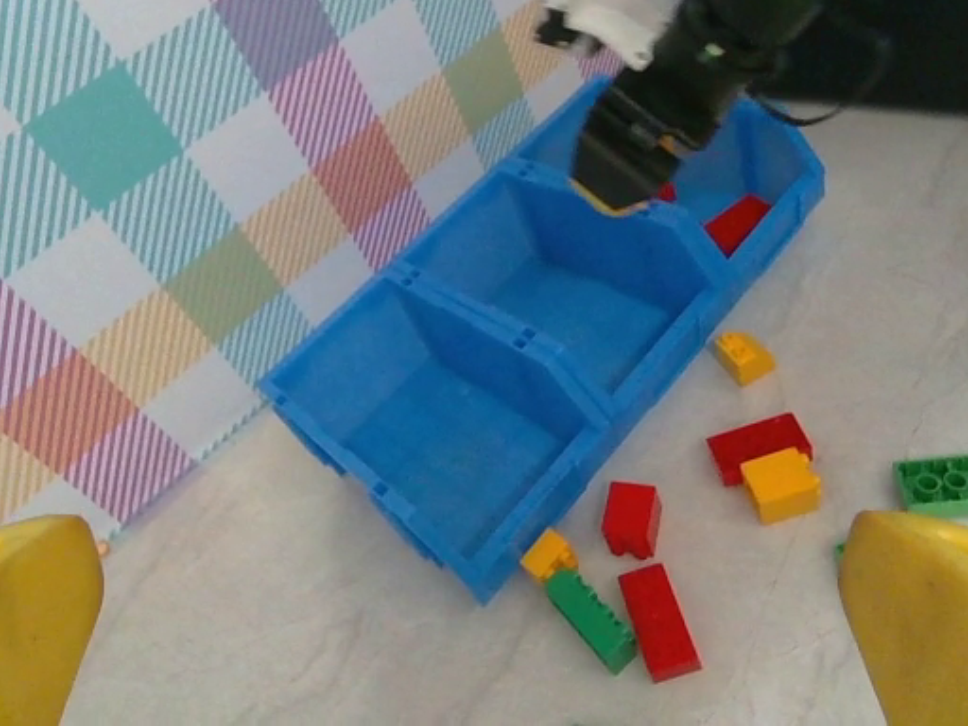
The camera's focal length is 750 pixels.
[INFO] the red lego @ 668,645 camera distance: 45.1 centimetres
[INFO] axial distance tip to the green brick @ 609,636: 24.5 centimetres
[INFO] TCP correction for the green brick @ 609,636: 9.1 centimetres right / 33.0 centimetres down
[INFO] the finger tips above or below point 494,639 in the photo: above
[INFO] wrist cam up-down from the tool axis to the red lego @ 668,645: 33.0 centimetres down
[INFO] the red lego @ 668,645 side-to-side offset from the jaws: 12.6 centimetres right
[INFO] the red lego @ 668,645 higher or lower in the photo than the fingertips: lower
